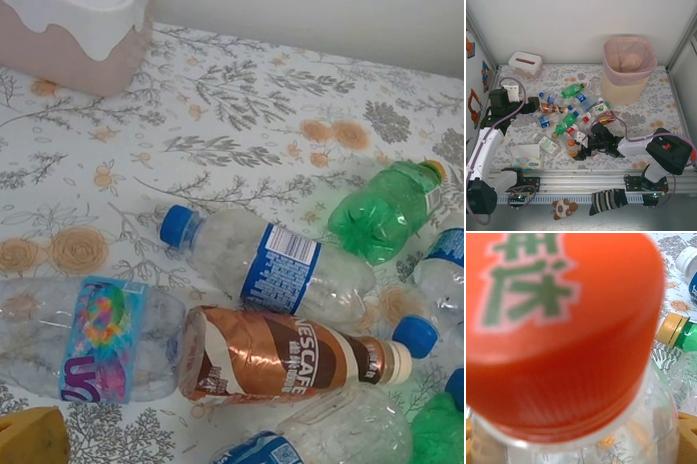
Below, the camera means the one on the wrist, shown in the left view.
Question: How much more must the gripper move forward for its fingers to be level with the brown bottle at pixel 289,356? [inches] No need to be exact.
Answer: About 6in.

